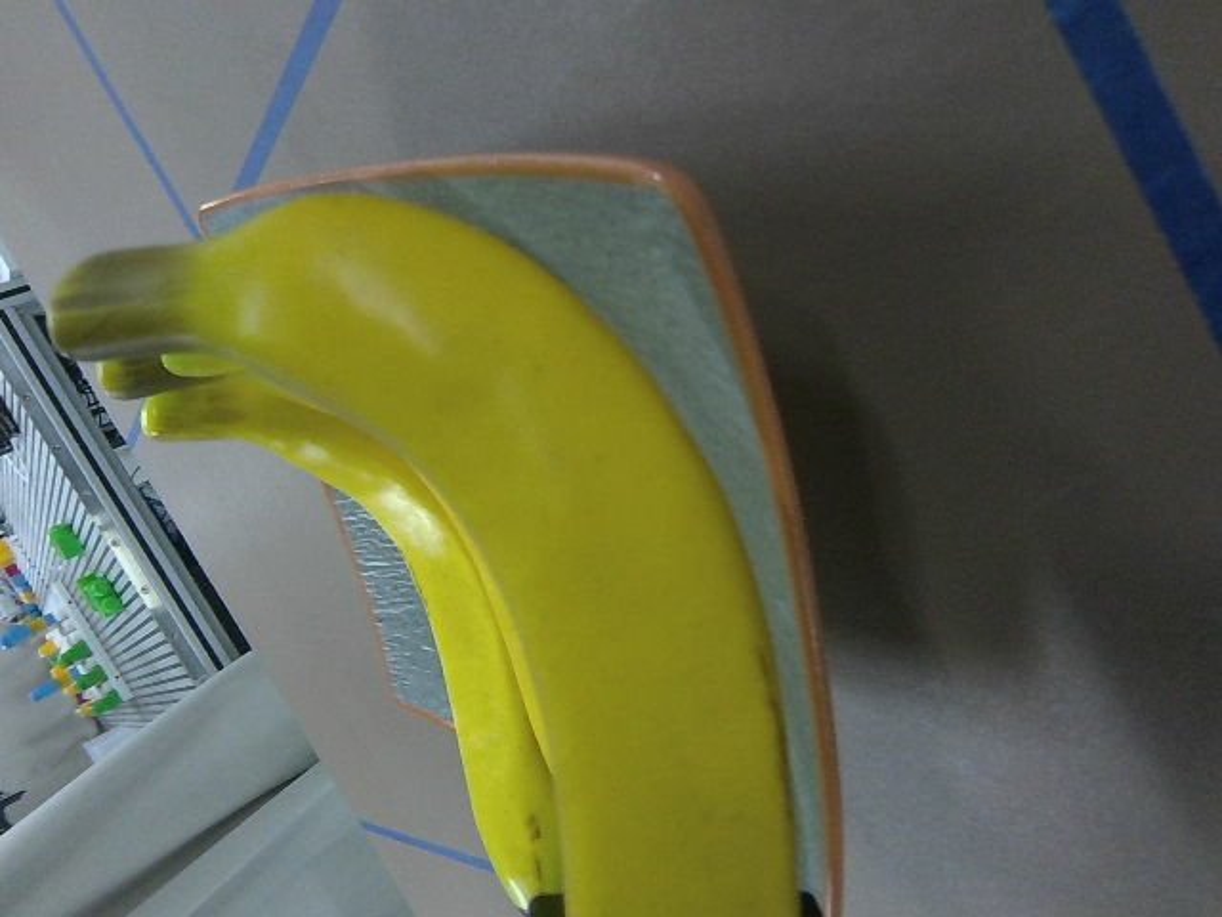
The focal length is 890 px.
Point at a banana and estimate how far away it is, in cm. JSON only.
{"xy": [461, 358], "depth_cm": 13.7}
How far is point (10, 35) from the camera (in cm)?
52.6
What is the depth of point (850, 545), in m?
0.237
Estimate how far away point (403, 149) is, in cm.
30.0
